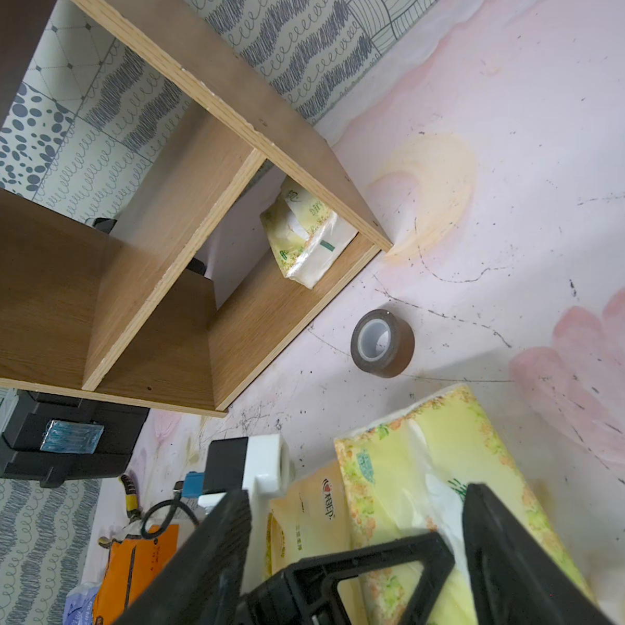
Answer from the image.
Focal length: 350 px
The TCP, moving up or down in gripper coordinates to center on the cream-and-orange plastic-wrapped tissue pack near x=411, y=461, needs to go 8 centimetres down.
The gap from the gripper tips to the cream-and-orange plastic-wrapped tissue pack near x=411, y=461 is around 12 centimetres.
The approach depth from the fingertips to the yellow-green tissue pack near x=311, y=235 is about 30 centimetres.
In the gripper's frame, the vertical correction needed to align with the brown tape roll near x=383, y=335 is 8 centimetres down.
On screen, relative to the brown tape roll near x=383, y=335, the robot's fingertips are lower.
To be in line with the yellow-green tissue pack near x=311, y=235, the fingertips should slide 5 centimetres to the left.
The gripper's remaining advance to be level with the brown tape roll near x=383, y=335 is 21 centimetres.
